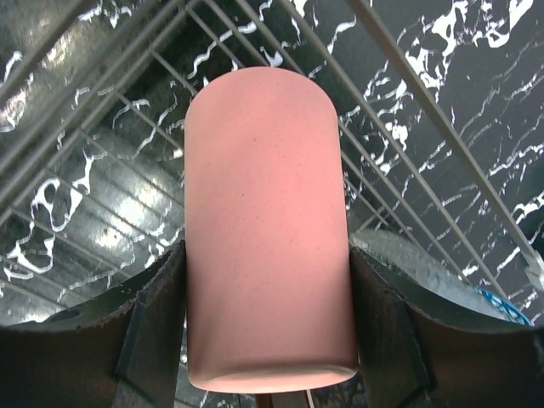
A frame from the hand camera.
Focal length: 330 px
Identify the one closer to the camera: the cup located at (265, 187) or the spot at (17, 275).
the cup located at (265, 187)
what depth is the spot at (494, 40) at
26.3 cm
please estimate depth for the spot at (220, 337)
10.7 cm
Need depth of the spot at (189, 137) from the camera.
15.2 cm
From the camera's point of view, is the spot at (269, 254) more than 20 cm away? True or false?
false
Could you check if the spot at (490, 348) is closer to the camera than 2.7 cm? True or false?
false
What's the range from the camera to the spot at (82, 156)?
21.1 cm
